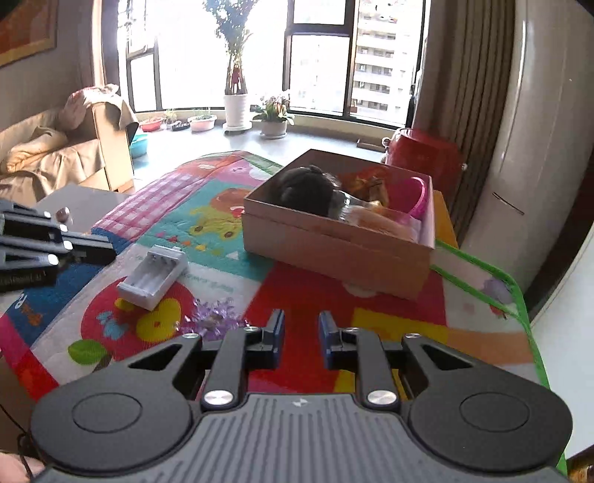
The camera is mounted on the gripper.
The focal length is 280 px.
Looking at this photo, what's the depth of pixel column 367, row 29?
82.8 inches.
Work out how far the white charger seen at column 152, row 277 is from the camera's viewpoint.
10.6 inches.
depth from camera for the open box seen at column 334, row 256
10.5 inches.
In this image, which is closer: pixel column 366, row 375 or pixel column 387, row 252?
Pixel column 366, row 375.
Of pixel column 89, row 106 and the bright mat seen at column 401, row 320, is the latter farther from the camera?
No.
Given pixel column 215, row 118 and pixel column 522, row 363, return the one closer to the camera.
Pixel column 522, row 363.
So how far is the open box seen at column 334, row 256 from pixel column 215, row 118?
128.3 inches.
